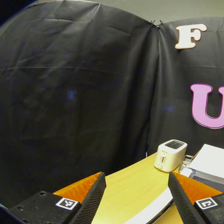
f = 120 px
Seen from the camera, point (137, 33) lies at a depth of 73.3 cm.
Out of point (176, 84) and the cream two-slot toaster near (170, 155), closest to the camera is the cream two-slot toaster near (170, 155).
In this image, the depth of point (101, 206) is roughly 32.2 cm.
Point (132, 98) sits 80.2 cm from the camera.
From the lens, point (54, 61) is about 51.7 cm away.
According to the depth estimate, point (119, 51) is 68.6 cm from the camera.
